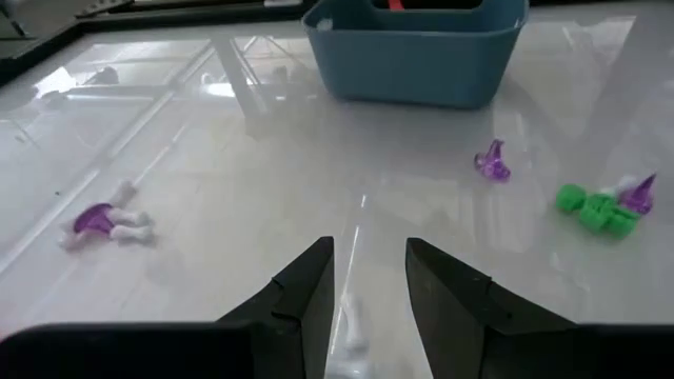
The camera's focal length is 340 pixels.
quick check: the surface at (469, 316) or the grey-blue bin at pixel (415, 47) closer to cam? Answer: The surface at (469, 316)
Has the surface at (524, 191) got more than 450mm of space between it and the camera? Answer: No
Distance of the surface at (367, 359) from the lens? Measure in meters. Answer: 0.141m
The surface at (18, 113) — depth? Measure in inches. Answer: 13.2in
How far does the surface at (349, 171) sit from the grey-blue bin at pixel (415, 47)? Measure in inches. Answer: 3.6in
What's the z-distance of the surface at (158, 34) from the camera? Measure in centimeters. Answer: 44.1cm
